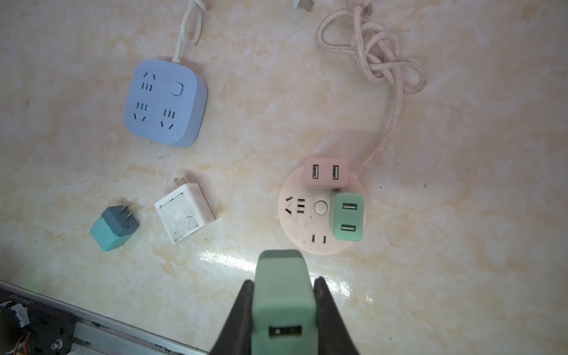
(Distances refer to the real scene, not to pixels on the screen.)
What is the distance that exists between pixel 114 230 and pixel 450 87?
1.511 feet

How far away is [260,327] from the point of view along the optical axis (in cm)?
7.4

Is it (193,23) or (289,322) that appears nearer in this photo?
(289,322)

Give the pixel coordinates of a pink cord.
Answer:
(390, 70)

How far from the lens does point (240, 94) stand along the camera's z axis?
0.276 metres

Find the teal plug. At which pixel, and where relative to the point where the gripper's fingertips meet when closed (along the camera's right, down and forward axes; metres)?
(114, 227), offset (-0.229, 0.012, 0.175)

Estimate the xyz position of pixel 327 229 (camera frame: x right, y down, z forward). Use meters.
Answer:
(0.052, 0.054, 0.225)

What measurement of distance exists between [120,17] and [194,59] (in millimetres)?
146

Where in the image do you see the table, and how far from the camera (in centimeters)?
(461, 215), 23.1 centimeters

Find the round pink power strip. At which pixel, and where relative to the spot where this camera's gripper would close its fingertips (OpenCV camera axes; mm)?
(303,236), offset (24, 12, 136)

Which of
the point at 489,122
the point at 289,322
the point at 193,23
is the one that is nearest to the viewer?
the point at 289,322

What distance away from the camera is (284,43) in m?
0.269

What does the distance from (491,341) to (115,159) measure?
0.536 meters

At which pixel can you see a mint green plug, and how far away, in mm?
(284, 307), 74 mm

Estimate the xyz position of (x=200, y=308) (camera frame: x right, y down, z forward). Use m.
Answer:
(-0.113, 0.169, 0.277)

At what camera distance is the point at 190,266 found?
28.0cm

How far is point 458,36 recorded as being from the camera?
0.237 m

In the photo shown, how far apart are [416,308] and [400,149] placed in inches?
6.99

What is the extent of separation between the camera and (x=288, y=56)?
0.877 ft

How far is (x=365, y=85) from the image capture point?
25.1 centimetres

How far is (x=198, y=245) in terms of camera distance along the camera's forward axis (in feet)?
0.917

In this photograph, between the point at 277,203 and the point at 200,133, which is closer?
the point at 277,203
